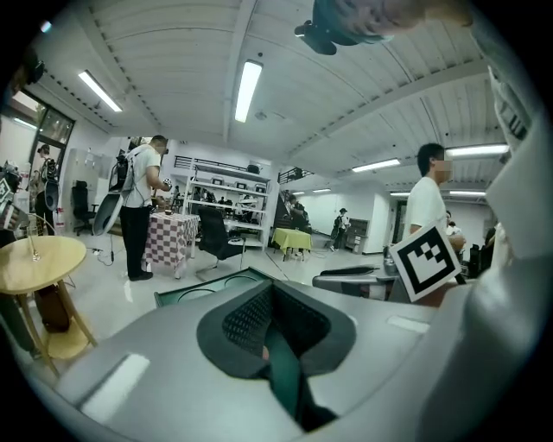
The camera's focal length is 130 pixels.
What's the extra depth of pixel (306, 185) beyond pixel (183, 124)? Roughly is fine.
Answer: 3.1 metres
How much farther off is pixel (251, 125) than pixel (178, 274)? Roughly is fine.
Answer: 1.2 metres
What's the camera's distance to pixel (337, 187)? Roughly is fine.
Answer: 5.2 metres
